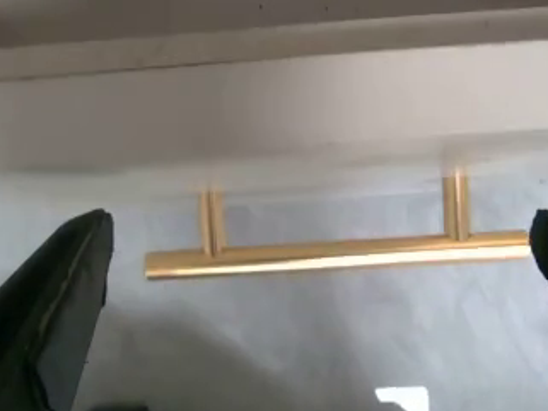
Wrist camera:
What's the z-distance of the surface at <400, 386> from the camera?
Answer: roughly 727 millimetres
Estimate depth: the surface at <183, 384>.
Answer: roughly 755 millimetres
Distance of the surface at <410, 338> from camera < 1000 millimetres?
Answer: yes
